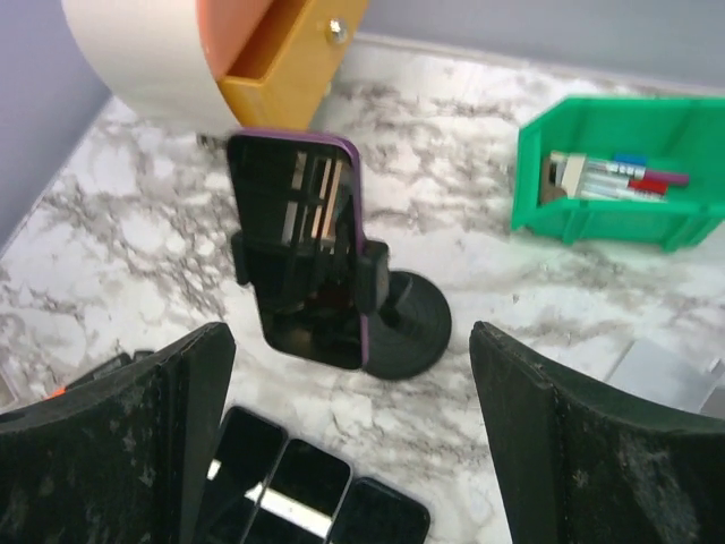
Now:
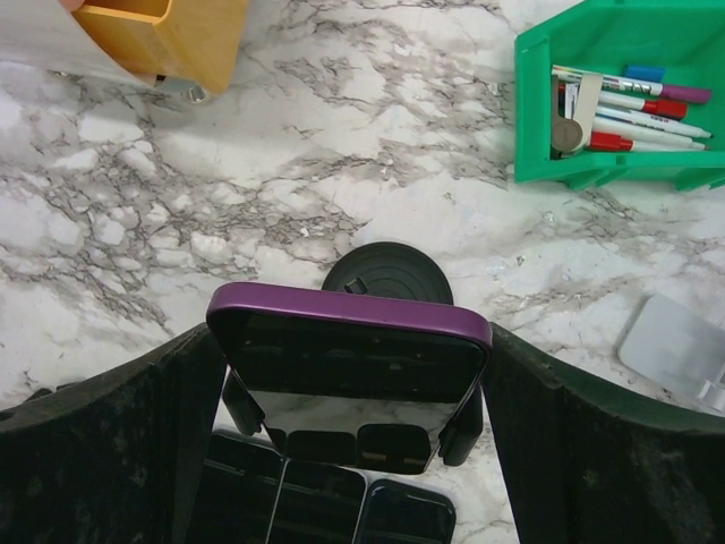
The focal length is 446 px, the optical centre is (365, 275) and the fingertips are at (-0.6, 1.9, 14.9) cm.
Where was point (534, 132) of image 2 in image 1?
[526, 191]
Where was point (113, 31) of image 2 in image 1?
[238, 97]
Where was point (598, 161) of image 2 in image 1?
[565, 203]
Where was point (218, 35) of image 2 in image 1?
[299, 104]
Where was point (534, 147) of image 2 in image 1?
[525, 202]
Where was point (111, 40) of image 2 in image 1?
[235, 103]
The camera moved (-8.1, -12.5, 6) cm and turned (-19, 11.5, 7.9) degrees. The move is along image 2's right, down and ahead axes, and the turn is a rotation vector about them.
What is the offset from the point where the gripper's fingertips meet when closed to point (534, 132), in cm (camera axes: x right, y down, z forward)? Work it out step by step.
Same point in image 1: (526, 191)
Lens distortion: small
Corrected for the turn = (526, 191) rotated by (19, -11.5, -7.9) degrees = (420, 12)
Disparity in y = 12 − 132 = -120 px
Pixels from centre = 12 − 275 = -263 px
Depth = (focal length × move down − pixels from centre × move ahead) ÷ disparity = (446 × (-12.5) − (-263) × 6) ÷ (-120) = (-5575 − (-1578)) ÷ (-120) = -3997 ÷ (-120) = 33.3 cm
Right of the camera = (x − centre x) × depth ÷ focal length = (534 − 365) × 33.3 ÷ 446 = 12.6 cm
Down from the camera = (y − centre y) × depth ÷ focal length = (132 − 275) × 33.3 ÷ 446 = -10.7 cm
From the fingertips = (right, down, depth) − fingertips = (12.6, -10.7, 33.3) − (-0.6, 1.9, 14.9) = (13.2, -12.6, 18.4) cm
Would closing now pinch that exact spot? no
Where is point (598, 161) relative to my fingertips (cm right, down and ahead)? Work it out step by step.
Same point in image 1: (565, 203)
Lens distortion: small
Corrected for the turn = (565, 203) rotated by (19, -11.5, -7.9) degrees = (460, 24)
Disparity in x = 460 − 598 = -138 px
Pixels from centre = 460 − 365 = 95 px
Depth = (focal length × move right − pixels from centre × move ahead) ÷ disparity = (446 × (-8.1) − 95 × 6) ÷ (-138) = (-3612.6 − 570) ÷ (-138) = -4182.6 ÷ (-138) = 30.3 cm
Right of the camera ≈ 16.0 cm
Down from the camera ≈ -7.8 cm
From the fingertips = (right, down, depth) − fingertips = (16.0, -7.8, 30.3) − (-0.6, 1.9, 14.9) = (16.6, -9.7, 15.4) cm
Would closing now pinch that exact spot? no
